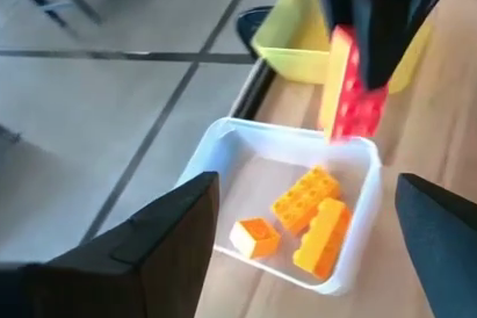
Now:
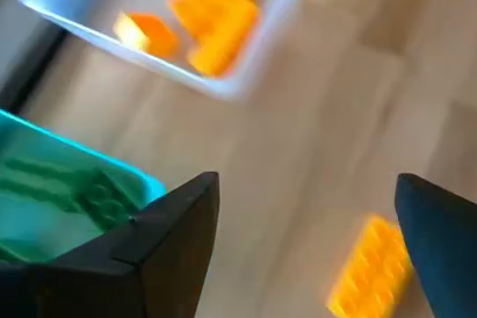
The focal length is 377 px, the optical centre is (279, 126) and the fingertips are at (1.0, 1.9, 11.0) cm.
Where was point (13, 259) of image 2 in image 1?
out of view
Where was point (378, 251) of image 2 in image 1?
out of view
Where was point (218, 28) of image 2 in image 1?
[315, 226]
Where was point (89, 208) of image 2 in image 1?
out of view
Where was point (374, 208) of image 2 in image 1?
out of view
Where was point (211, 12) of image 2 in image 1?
[307, 211]
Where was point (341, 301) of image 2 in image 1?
out of view
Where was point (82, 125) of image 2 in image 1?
out of view
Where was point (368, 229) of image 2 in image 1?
out of view
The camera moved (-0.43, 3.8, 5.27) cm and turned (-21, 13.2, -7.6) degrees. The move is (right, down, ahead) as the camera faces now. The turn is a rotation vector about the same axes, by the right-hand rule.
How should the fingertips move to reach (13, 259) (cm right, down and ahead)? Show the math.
In image 1: out of view, so can't triangulate
Depth by eye ≈ 26.7 cm
Right of the camera ≈ -19.1 cm
Down from the camera ≈ 9.6 cm
Offset = (right, down, depth) - fingertips = (-19.1, 9.6, 26.7) - (1.0, 1.9, 11.0) = (-20.1, 7.7, 15.7) cm
Is that point where the fingertips would close? no
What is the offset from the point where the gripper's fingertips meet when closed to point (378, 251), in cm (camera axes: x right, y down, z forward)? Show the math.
In image 1: out of view, so can't triangulate
Depth by eye ≈ 23.2 cm
Right of the camera = (x - centre x) * depth / focal length = (378 - 279) * 23.2 / 377 = 6.1 cm
Down from the camera = (y - centre y) * depth / focal length = (251 - 126) * 23.2 / 377 = 7.7 cm
Offset = (right, down, depth) - fingertips = (6.1, 7.7, 23.2) - (1.0, 1.9, 11.0) = (5.1, 5.8, 12.2) cm
Is that point where the fingertips would close? no
